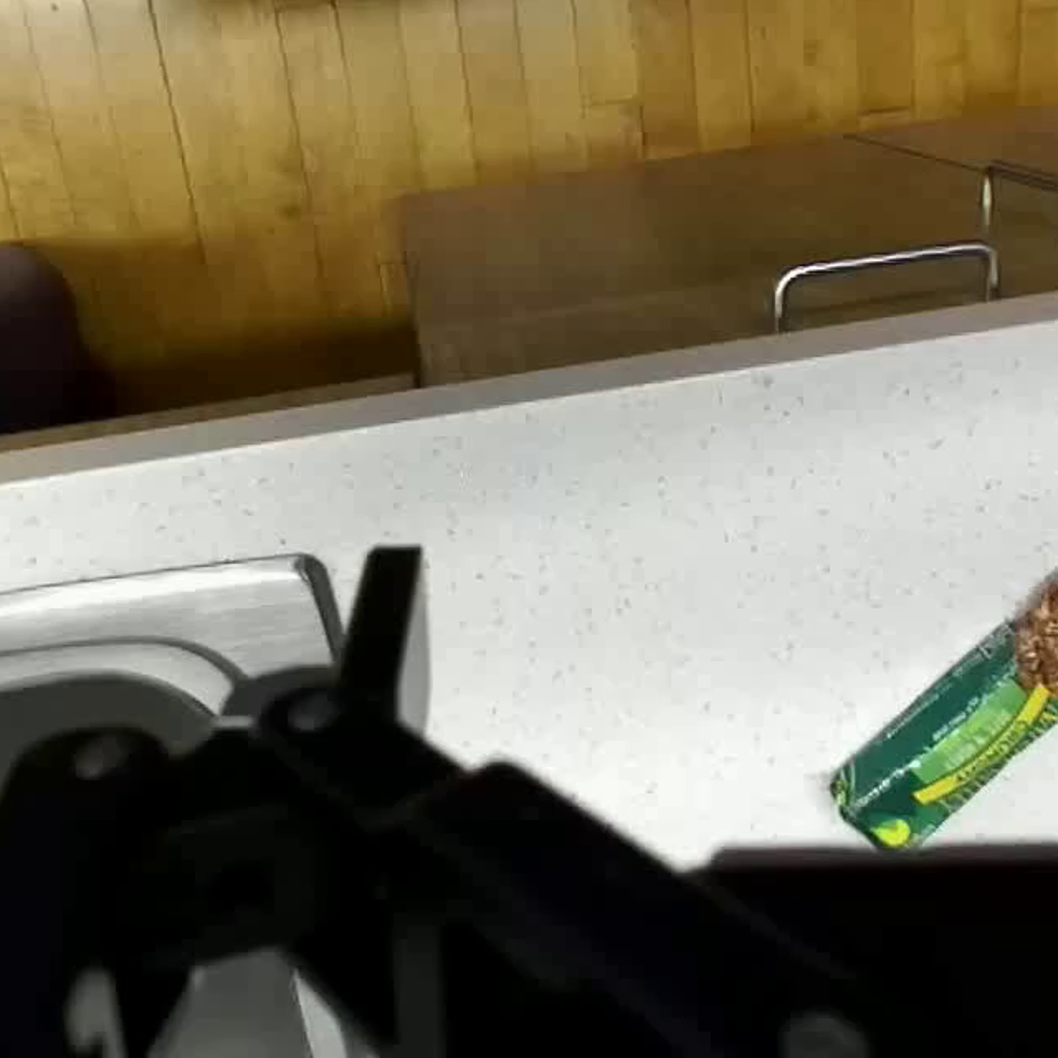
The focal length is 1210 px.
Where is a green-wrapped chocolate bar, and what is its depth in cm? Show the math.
Position in the image: (1000, 696)
Edges: (938, 682), (1008, 759)
Apparent size = √((1008 - 938)² + (759 - 682)²) = 104 px
Real size ≈ 3.9 cm
Depth = focal length × real size / apparent size = 1210 × 3.9 / 104 = 45.4 cm
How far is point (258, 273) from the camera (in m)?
1.257
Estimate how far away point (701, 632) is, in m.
0.464
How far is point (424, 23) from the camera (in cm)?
119.4
